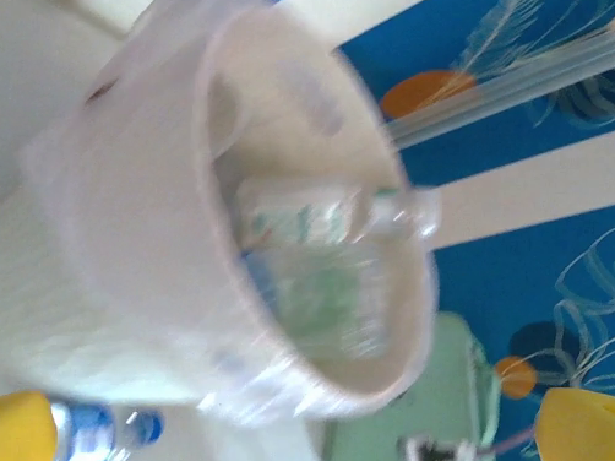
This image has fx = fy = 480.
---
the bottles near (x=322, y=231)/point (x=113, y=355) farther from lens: The bottles near (x=322, y=231).
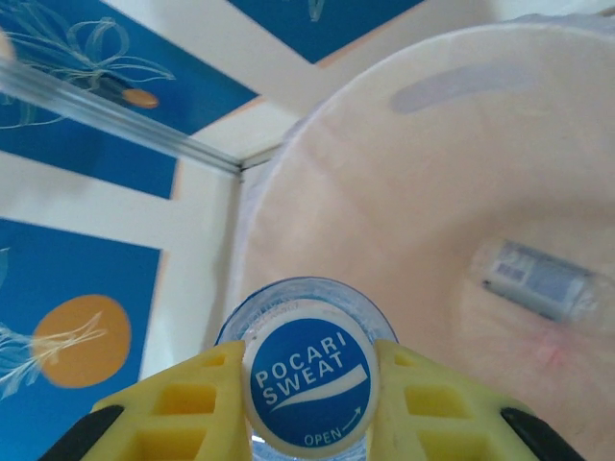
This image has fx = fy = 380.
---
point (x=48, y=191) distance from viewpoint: 65.5 cm.
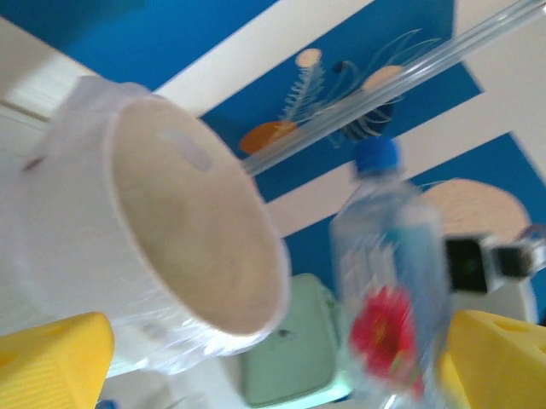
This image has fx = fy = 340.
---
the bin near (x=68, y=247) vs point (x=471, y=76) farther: Point (x=471, y=76).
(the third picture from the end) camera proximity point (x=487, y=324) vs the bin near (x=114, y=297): The bin near (x=114, y=297).
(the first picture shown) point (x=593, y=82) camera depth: 76.9 cm.
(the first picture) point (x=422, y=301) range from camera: 38.6 cm.
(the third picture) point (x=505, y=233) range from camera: 70.0 cm.
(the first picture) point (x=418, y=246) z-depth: 41.4 cm.
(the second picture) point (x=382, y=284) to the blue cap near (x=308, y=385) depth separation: 28.6 cm.
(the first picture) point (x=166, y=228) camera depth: 21.5 cm.
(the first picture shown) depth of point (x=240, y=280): 21.2 cm.
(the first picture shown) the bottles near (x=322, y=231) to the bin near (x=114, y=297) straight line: 17.9 cm.
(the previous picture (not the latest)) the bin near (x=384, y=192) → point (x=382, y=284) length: 9.4 cm.
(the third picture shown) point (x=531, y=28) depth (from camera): 74.6 cm.
